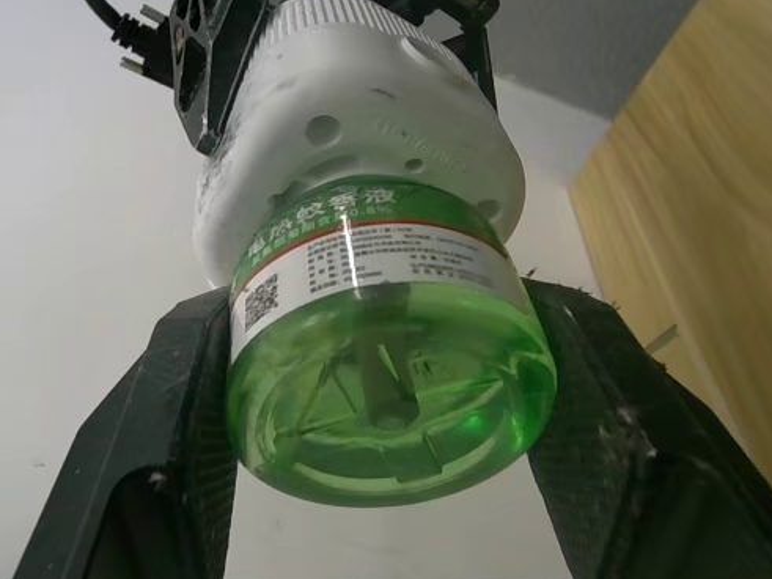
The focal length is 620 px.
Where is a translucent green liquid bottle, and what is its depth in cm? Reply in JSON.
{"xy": [401, 323], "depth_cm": 7.2}
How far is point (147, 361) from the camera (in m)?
0.069
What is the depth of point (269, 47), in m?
0.108
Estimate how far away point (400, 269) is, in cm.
7.2
